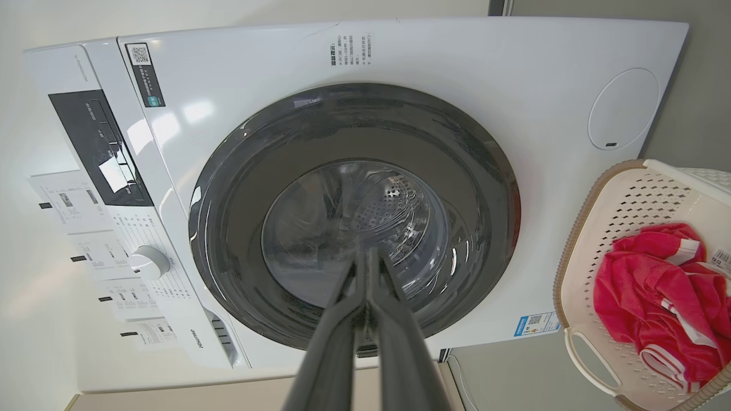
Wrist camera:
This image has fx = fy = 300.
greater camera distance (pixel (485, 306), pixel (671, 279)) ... pixel (485, 306)
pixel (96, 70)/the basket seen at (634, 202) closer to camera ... pixel (96, 70)
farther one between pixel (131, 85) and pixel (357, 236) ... pixel (357, 236)
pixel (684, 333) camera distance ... 34.3 cm
